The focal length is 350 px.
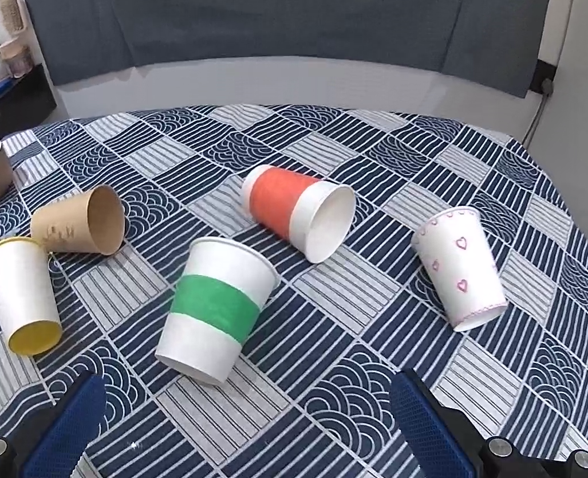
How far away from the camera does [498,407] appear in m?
0.235

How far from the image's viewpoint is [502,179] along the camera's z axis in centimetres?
44.9

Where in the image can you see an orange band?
(277, 197)

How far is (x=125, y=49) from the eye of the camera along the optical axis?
24.90 inches

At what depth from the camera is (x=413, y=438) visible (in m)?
0.090

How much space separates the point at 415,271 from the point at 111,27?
0.748 metres

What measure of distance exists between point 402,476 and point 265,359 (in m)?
0.141

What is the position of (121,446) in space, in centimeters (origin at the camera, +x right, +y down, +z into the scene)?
(-12.2, 15.0, 20.0)

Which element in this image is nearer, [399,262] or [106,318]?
[106,318]

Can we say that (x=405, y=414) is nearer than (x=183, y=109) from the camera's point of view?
Yes

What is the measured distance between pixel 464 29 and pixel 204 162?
2.052 ft

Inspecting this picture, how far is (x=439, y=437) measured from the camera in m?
0.076

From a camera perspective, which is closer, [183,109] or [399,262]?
[399,262]

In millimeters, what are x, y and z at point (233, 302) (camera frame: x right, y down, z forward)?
(-40, 42, 229)

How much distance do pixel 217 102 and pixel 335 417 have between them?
71.8cm

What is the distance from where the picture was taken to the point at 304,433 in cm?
22.2

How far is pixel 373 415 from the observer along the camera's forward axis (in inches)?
9.21

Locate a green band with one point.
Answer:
(216, 309)

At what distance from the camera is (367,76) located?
0.708 m
